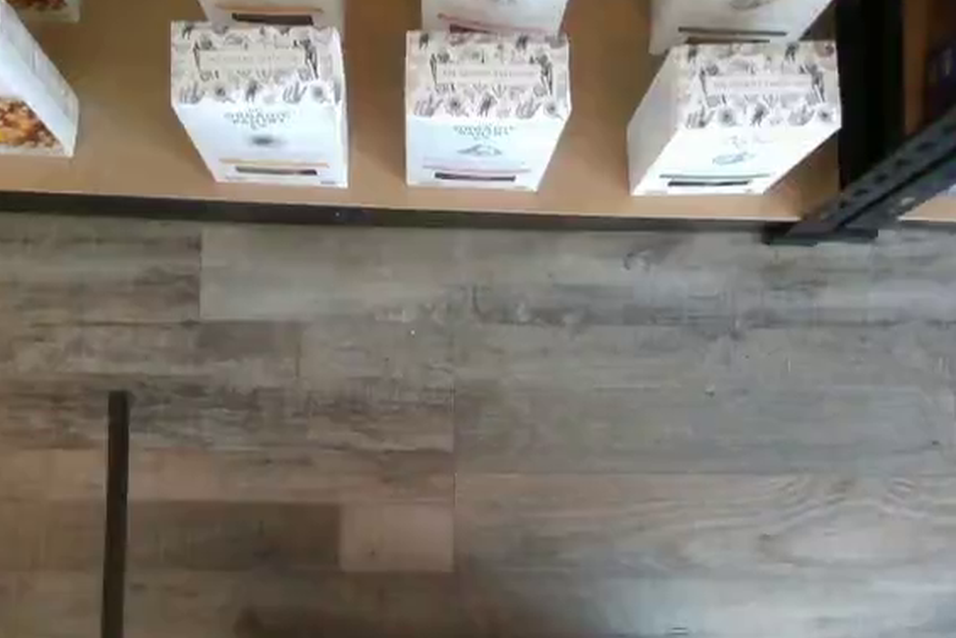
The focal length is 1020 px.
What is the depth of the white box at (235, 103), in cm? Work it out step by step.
True size ≈ 12.5 cm
Endpoints: (174, 101), (346, 108)
Apparent size = √((346 - 174)² + (108 - 101)²) = 172 px
Depth = focal length · true size / apparent size = 1020 · 12.5 / 172 = 74.1 cm
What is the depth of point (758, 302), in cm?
99.8
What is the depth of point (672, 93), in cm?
76.9
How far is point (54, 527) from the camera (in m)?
0.95
